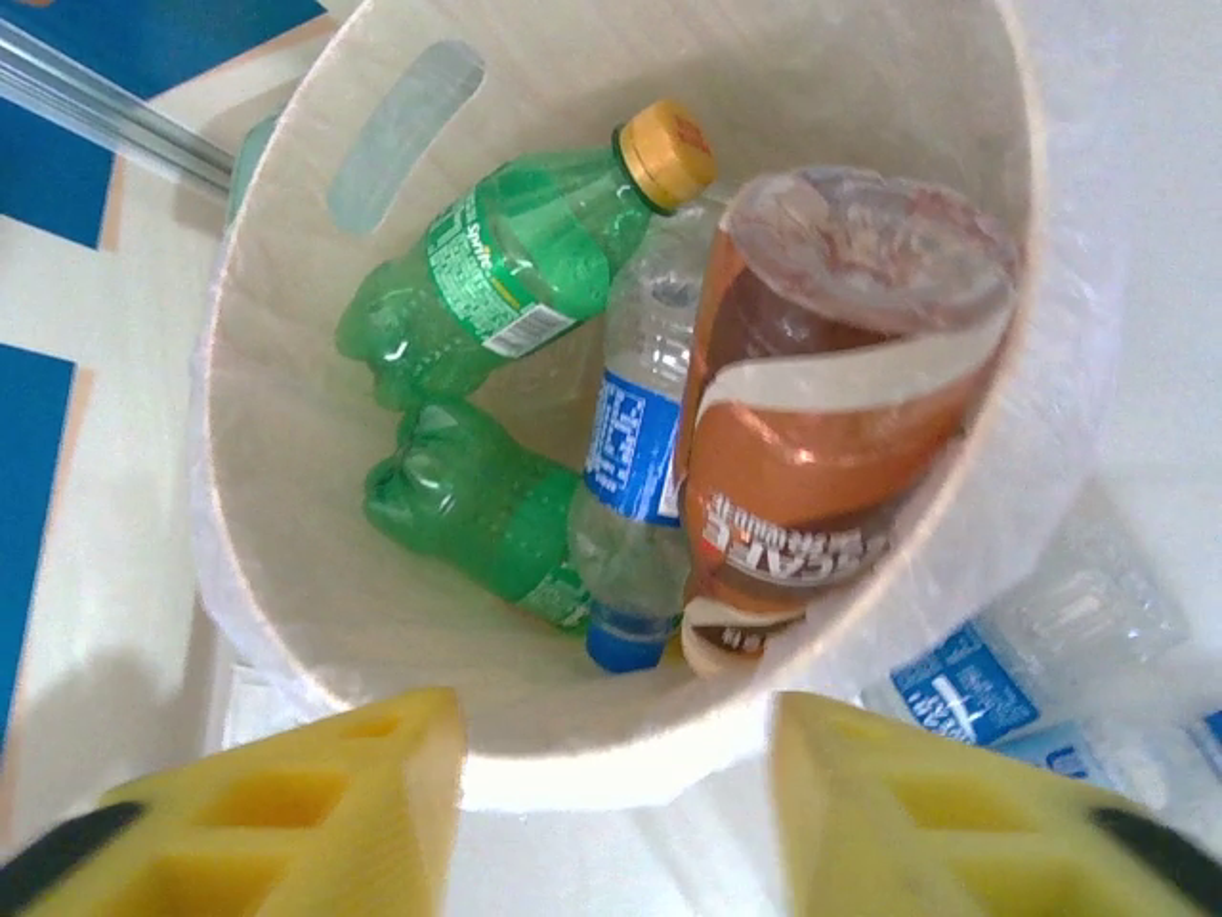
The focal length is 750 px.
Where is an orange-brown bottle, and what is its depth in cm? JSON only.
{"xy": [854, 304], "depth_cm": 13.2}
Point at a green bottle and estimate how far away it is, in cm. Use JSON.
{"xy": [516, 266], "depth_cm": 24.0}
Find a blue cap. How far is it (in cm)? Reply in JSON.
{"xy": [621, 654], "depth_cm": 26.8}
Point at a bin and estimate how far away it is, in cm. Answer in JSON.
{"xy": [982, 96], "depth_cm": 16.8}
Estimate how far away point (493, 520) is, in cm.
28.2
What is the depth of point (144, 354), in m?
0.720
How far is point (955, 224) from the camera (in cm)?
14.1
